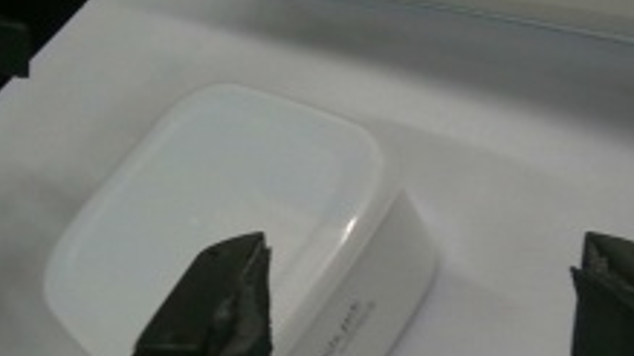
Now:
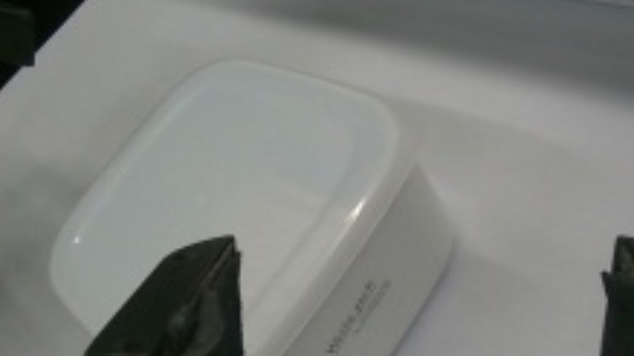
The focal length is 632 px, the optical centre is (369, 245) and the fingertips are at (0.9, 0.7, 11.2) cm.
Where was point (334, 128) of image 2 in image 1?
[324, 153]
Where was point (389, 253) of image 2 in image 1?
[374, 274]
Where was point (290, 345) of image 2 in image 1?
out of view
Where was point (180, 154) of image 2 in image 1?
[175, 173]
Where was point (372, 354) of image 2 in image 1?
out of view
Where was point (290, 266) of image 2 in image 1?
[283, 284]
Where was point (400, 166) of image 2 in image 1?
[387, 190]
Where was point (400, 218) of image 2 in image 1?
[386, 240]
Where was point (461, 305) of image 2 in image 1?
[442, 324]
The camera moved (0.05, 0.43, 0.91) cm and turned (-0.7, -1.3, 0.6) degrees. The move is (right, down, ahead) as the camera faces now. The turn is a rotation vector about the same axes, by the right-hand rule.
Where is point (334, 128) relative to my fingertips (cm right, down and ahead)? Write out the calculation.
Same point in image 1: (324, 153)
Lens distortion: small
Without the rotation = (324, 153) rotated by (0.7, 1.3, -0.6) degrees = (337, 146)
Disparity in y = 146 - 128 = 18 px
Pixels from centre = 146 - 245 = -99 px
Depth = (focal length · move down - pixels from centre · move ahead) / disparity = (632 · 0.43 - (-99) · 0.91) / 18 = (271.76 - (-90.09)) / 18 = 361.85 / 18 = 20.1 cm
Right of the camera = (x - centre x) · depth / focal length = (334 - 369) · 20.1 / 632 = -1.1 cm
Down from the camera = (y - centre y) · depth / focal length = (128 - 245) · 20.1 / 632 = -3.7 cm
Offset = (right, down, depth) - fingertips = (-1.1, -3.7, 20.1) - (0.9, 0.7, 11.2) = (-2.0, -4.4, 8.9) cm
Would the fingertips close on that exact spot? no
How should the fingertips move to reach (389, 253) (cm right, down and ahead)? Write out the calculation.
Same point in image 1: (374, 274)
Lens distortion: small
Without the rotation = (374, 274) rotated by (0.7, 1.3, -0.6) degrees = (389, 266)
Disparity in y = 266 - 253 = 13 px
Pixels from centre = 266 - 245 = 21 px
Depth = (focal length · move down - pixels from centre · move ahead) / disparity = (632 · 0.43 - 21 · 0.91) / 13 = (271.76 - 19.11) / 13 = 252.65 / 13 = 19.4 cm
Right of the camera = (x - centre x) · depth / focal length = (389 - 369) · 19.4 / 632 = 0.6 cm
Down from the camera = (y - centre y) · depth / focal length = (253 - 245) · 19.4 / 632 = 0.2 cm
Offset = (right, down, depth) - fingertips = (0.6, 0.2, 19.4) - (0.9, 0.7, 11.2) = (-0.3, -0.5, 8.2) cm
Would the fingertips close on that exact spot? no
